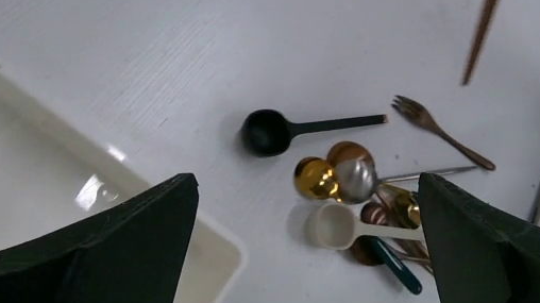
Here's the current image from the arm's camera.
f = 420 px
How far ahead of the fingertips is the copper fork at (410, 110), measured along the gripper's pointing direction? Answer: Around 25.3 centimeters forward.
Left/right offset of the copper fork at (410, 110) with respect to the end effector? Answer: 11.3 centimeters to the right, more or less.
